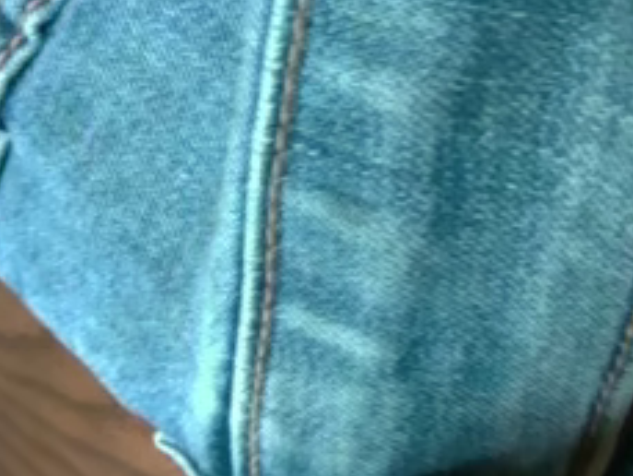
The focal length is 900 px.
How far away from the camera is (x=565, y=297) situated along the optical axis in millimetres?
88

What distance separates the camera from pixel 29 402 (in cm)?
27.1

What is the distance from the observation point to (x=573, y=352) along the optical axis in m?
0.090

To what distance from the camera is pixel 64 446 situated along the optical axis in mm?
262

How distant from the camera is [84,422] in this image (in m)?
0.253

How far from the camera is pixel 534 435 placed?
93 millimetres

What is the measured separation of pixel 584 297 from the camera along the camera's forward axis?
0.088m
